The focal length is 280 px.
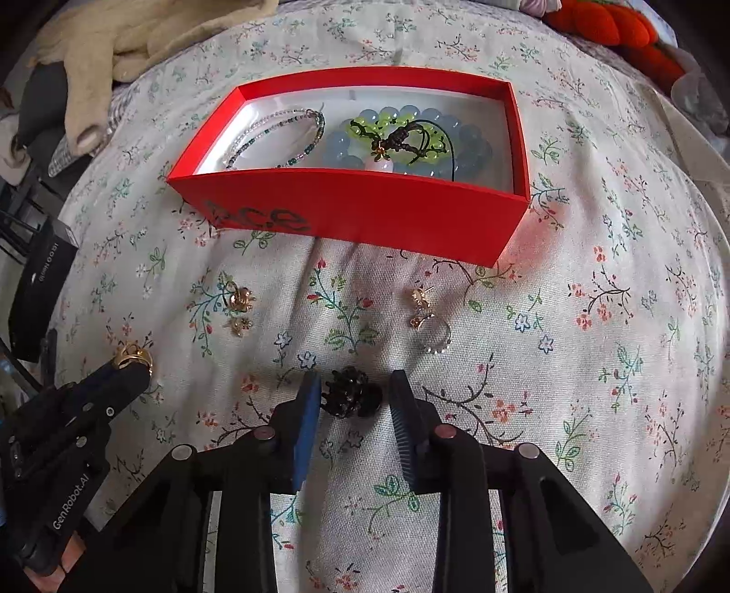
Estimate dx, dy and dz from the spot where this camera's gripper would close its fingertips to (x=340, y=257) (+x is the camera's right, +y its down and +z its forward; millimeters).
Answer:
(-10, -63, 20)

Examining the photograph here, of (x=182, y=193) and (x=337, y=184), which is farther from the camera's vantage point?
(x=182, y=193)

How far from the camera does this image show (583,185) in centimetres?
13.4

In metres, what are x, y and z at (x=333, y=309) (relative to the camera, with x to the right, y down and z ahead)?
(-0.012, 0.001, 0.142)

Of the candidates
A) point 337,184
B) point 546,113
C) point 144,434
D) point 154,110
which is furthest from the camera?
point 154,110

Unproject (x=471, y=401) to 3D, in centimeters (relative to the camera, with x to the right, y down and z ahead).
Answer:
(5.0, 4.2, 11.2)

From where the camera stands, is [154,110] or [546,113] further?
[154,110]

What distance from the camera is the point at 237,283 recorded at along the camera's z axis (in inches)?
6.03

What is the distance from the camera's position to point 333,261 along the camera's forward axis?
149mm

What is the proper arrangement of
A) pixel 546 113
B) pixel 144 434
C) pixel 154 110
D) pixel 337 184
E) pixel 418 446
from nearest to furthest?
1. pixel 418 446
2. pixel 337 184
3. pixel 144 434
4. pixel 546 113
5. pixel 154 110

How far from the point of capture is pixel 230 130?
0.147 m

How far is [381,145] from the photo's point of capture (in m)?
0.096

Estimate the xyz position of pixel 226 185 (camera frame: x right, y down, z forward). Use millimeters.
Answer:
(-64, -60, 118)

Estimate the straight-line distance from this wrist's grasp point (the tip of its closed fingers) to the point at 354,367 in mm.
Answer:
9

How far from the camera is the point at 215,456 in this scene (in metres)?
0.068

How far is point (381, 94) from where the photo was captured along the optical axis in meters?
0.128

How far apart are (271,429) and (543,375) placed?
12.0 centimetres

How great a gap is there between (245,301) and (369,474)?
111 mm

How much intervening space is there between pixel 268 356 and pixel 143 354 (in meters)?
0.095

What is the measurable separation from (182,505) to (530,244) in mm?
181

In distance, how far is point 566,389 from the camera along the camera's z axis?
0.106 metres

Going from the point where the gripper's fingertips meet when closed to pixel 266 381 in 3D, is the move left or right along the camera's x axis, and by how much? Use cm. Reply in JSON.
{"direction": "left", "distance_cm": 4.7}

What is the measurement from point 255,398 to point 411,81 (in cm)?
19.4

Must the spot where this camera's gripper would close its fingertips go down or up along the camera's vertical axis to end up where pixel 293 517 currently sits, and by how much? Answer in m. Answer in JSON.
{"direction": "down", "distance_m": 0.066}

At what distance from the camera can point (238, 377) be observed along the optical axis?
0.136 metres

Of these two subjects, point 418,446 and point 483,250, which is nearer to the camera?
point 418,446

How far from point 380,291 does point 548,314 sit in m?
0.088
